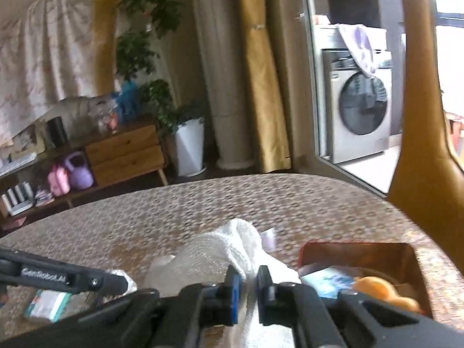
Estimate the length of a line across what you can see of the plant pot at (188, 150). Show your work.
True size ≈ 22.5 cm
Edge pixels: (170, 148), (203, 147)
Apparent size = √((203 − 170)² + (148 − 147)²) = 33 px
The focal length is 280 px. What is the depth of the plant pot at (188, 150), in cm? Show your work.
Depth = focal length × true size / apparent size = 280 × 22.5 / 33 = 190.9 cm
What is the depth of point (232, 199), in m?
0.669
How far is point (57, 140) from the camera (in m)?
1.638
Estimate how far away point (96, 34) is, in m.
1.421
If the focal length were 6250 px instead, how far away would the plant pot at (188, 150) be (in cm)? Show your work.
Depth = focal length × true size / apparent size = 6250 × 22.5 / 33 = 4261.4 cm
